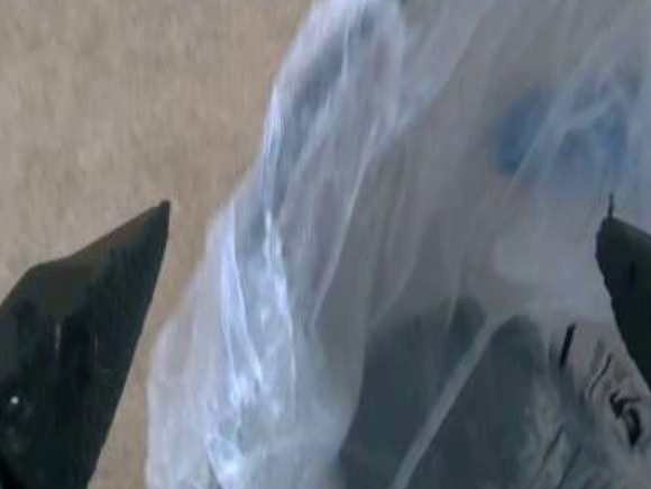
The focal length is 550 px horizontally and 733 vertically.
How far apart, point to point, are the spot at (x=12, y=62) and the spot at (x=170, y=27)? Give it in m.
0.149 m
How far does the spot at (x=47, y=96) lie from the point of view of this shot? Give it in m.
0.504 m
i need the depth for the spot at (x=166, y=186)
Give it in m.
0.474 m
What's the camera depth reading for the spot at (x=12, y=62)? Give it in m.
0.516 m
